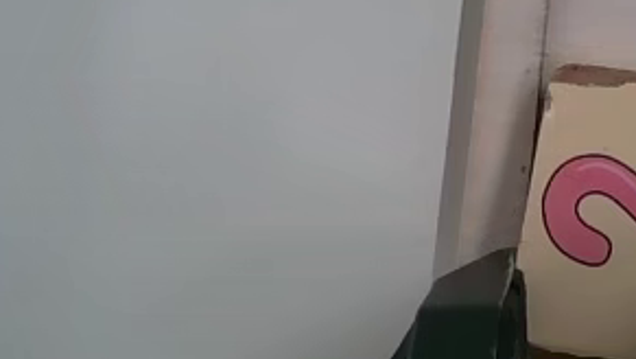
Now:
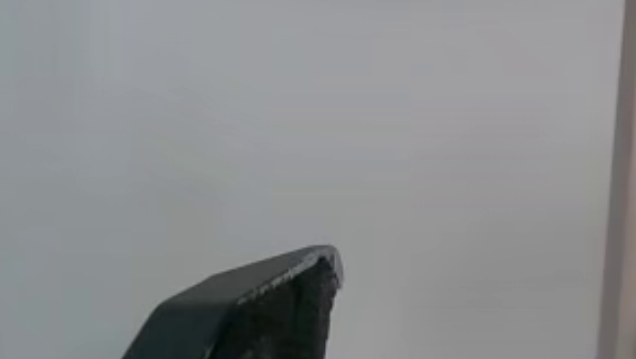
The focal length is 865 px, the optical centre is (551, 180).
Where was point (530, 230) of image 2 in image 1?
[339, 131]
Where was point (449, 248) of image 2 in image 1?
[230, 154]
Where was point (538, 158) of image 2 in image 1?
[354, 35]
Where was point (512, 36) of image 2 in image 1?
out of view
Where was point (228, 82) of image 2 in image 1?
out of view
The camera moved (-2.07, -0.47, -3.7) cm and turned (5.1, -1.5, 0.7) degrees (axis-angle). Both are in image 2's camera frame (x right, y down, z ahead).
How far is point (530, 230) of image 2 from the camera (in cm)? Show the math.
In image 1: (339, 131)
Lens distortion: small
Without the rotation = (339, 131) rotated by (-5.1, 1.5, -0.7) degrees = (363, 211)
Shift in x = 363 − 530 = -167 px
Pixels from centre = 363 − 551 = -188 px
Depth = (focal length × move right − pixels from centre × move ahead) ÷ shift = (865 × (-2.07) − (-188) × (-3.7)) ÷ (-167) = (-1790.55 − 695.6) ÷ (-167) = -2486.15 ÷ (-167) = 14.9 cm
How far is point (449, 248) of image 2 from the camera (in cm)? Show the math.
In image 1: (230, 154)
Lens distortion: small
Without the rotation = (230, 154) rotated by (-5.1, 1.5, -0.7) degrees = (255, 235)
Shift in x = 255 − 449 = -194 px
Pixels from centre = 255 − 551 = -296 px
Depth = (focal length × move right − pixels from centre × move ahead) ÷ shift = (865 × (-2.07) − (-296) × (-3.7)) ÷ (-194) = (-1790.55 − 1095.2) ÷ (-194) = -2885.75 ÷ (-194) = 14.9 cm
